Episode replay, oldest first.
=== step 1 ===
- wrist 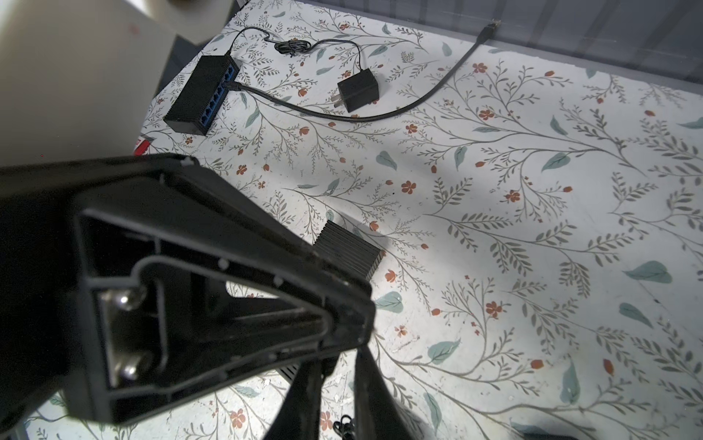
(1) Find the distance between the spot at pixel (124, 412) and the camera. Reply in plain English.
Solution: I'd estimate 6.7 cm.
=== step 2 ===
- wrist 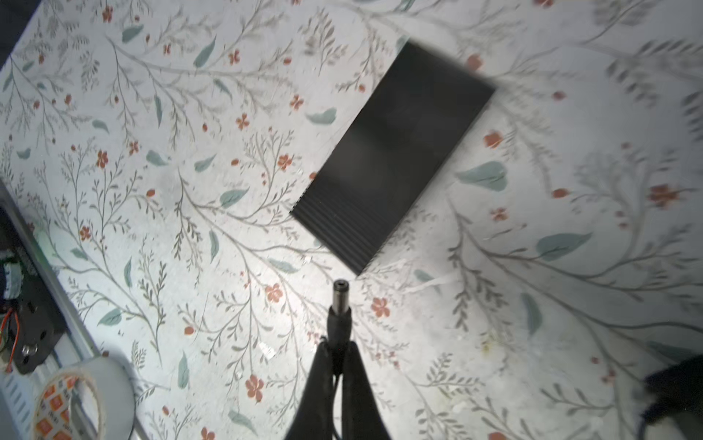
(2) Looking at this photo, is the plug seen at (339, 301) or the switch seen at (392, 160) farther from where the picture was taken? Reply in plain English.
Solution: The switch is further.
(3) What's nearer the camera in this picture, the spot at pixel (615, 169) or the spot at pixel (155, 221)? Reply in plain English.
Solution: I'd say the spot at pixel (615, 169).
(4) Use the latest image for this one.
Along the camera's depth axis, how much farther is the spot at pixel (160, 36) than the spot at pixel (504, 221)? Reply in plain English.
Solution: Something like 9.8 cm.
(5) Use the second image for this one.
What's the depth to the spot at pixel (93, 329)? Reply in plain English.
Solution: Approximately 25.5 cm.
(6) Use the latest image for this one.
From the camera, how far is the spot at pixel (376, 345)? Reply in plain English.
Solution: 18.1 cm or so.
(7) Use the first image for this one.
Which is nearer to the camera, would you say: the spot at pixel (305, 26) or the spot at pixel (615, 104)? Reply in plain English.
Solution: I'd say the spot at pixel (615, 104).
